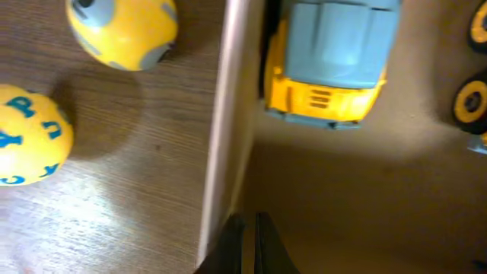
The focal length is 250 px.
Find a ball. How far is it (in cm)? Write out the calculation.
Pixel: (36, 128)
Endpoints: (36, 93), (36, 181)
Size in pixels = 181 − 93 = 88 px
Actual size ≈ 5.8 cm
Depth = focal length × actual size ÷ size in pixels = 250 × 5.8 ÷ 88 = 16.5 cm
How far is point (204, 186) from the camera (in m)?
0.18
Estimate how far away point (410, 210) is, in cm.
16.3
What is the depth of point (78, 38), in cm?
13.5
